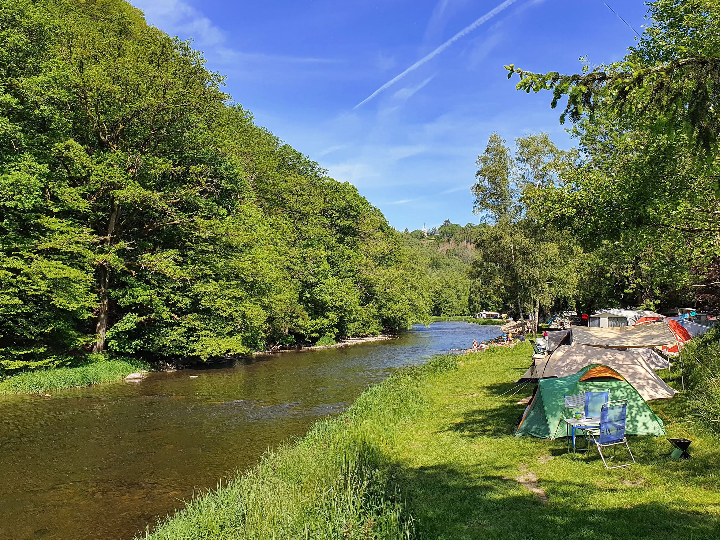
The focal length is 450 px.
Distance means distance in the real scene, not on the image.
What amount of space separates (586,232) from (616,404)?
437 centimetres

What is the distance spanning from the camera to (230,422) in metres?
14.4

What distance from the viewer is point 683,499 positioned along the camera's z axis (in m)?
5.85

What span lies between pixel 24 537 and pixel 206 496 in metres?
3.03

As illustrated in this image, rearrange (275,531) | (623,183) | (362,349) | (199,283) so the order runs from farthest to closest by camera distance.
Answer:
1. (362,349)
2. (199,283)
3. (623,183)
4. (275,531)

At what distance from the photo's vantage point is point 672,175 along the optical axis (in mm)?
9314

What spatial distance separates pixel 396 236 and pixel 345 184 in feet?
53.8

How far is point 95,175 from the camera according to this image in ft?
69.9

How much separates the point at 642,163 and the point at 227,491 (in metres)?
10.4

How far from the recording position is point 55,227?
65.0ft

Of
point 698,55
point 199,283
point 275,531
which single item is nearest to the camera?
point 698,55

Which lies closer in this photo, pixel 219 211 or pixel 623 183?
pixel 623 183

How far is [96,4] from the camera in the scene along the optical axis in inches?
1336

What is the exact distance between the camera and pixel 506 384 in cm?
1573

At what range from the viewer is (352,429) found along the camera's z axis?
10.1m

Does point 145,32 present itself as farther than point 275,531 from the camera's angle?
Yes

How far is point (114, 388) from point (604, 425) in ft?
63.3

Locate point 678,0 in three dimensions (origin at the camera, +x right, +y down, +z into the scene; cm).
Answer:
(817, -691, 1078)

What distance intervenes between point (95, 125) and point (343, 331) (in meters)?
24.7

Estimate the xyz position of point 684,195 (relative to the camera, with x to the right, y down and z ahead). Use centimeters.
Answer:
(709, -163, 927)

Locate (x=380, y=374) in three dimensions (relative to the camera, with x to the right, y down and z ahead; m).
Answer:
(1.09, 5.14, 22.47)

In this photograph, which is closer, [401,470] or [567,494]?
[567,494]

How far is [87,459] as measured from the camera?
37.4ft
